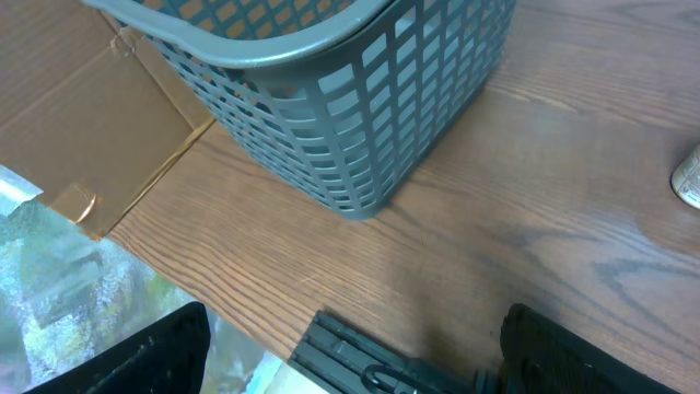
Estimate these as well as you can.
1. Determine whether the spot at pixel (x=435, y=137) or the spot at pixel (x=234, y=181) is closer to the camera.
spot at pixel (x=435, y=137)
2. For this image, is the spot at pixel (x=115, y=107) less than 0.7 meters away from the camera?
yes
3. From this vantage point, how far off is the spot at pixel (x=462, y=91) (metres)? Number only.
0.427
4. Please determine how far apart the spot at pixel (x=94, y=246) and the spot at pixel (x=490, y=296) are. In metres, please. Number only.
0.553
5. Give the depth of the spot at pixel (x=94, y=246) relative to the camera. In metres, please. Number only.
0.526
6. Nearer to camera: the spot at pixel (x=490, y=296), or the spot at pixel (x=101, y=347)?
spot at pixel (x=490, y=296)
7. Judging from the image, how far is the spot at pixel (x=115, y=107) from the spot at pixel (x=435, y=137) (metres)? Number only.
0.426
